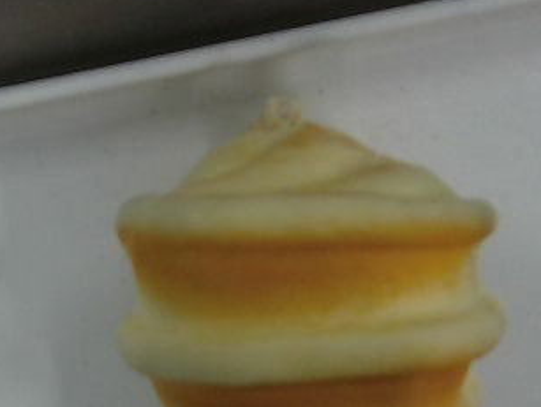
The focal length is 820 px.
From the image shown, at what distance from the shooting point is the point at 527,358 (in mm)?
182

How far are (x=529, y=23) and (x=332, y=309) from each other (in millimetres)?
77

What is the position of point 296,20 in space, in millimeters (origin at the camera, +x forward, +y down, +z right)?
(154, -34, 5)

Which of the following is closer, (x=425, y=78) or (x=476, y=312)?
(x=476, y=312)

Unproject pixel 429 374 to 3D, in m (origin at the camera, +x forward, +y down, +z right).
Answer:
(0.116, 0.024, 0.022)

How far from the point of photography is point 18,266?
0.162 m

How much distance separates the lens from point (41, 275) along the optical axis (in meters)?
0.163

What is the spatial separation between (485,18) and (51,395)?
0.381 feet

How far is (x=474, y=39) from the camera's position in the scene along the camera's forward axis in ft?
0.516

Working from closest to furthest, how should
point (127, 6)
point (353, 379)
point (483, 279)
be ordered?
point (353, 379), point (127, 6), point (483, 279)

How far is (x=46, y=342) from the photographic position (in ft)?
0.551

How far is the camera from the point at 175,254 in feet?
0.369

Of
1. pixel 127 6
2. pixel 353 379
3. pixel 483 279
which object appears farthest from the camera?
pixel 483 279

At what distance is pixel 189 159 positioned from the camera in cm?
15.9

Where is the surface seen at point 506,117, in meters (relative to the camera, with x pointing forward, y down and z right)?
(0.163, -0.017, 0.047)

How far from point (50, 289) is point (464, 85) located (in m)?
0.091

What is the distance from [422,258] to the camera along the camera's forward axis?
11.7 cm

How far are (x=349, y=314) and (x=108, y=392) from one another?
0.079m

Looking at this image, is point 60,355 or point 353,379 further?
point 60,355

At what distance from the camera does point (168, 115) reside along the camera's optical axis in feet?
0.510

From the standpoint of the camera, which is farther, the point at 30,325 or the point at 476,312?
the point at 30,325

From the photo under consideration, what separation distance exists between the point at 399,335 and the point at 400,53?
0.064 meters
